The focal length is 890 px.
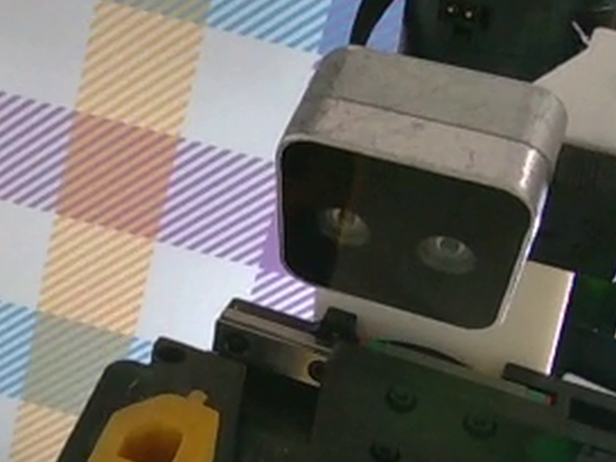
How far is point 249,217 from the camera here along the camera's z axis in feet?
2.384

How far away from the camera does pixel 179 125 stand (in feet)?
2.329

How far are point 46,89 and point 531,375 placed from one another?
0.590 metres

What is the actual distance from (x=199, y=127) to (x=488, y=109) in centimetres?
58.1

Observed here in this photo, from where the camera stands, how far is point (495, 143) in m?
0.140

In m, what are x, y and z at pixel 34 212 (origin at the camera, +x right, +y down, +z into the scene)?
(-0.229, -0.016, 0.727)

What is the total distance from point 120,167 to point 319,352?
553mm

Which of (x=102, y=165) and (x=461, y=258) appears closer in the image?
(x=461, y=258)

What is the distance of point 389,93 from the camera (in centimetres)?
14.7

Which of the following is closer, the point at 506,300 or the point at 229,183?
the point at 506,300

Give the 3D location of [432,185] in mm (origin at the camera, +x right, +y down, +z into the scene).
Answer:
(19, -7, 141)

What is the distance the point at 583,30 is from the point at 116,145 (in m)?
0.547

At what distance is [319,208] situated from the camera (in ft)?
0.508

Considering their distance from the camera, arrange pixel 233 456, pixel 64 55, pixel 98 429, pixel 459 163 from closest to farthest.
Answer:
pixel 459 163, pixel 98 429, pixel 233 456, pixel 64 55

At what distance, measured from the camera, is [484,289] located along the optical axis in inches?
6.10

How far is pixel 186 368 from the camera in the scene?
0.595 ft

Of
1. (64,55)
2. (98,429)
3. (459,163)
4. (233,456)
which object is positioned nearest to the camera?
(459,163)

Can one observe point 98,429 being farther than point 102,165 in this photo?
No

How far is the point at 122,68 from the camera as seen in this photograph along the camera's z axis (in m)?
0.700

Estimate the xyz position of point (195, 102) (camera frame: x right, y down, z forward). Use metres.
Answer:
(-0.090, -0.101, 0.706)

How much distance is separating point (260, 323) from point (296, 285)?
0.525m

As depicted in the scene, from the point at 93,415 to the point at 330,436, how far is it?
0.052 m

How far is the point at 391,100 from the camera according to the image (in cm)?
14.6
